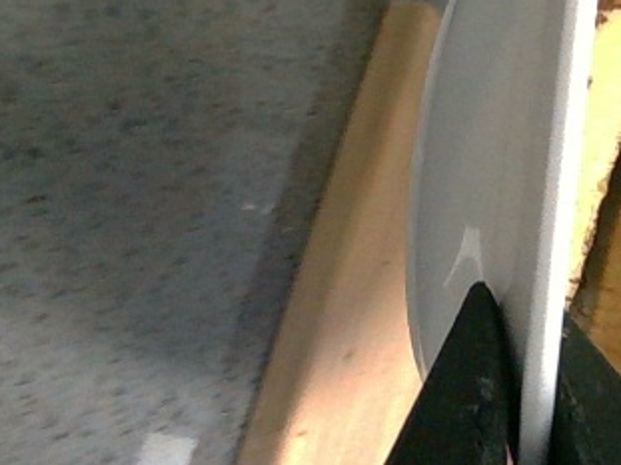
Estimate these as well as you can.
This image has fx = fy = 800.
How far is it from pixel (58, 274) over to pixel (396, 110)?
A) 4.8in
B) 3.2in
A
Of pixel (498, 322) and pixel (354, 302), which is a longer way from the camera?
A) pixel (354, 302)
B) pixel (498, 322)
A
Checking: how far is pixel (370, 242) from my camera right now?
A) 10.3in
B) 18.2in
A
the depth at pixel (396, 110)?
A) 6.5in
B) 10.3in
B
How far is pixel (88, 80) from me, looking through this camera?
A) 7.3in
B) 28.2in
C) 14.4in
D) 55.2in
A
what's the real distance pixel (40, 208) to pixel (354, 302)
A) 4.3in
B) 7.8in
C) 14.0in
A
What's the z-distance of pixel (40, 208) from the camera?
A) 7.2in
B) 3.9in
A
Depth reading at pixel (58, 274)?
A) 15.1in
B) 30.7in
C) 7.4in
C
